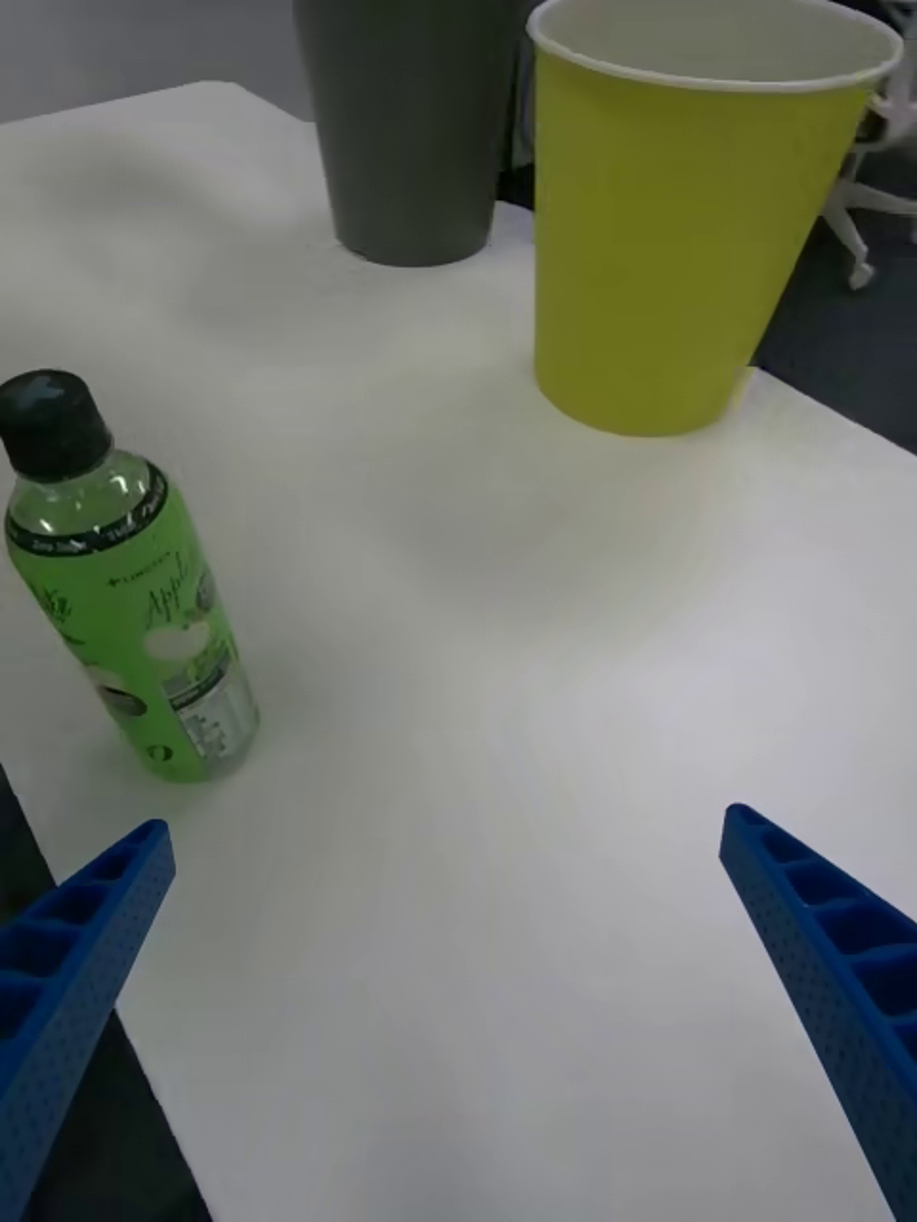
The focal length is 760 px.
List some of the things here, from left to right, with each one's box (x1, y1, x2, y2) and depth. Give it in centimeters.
- green plastic bottle: [0, 370, 258, 781], 25.2 cm
- dark gray cup: [294, 0, 529, 265], 59.1 cm
- yellow cup: [529, 0, 902, 435], 39.2 cm

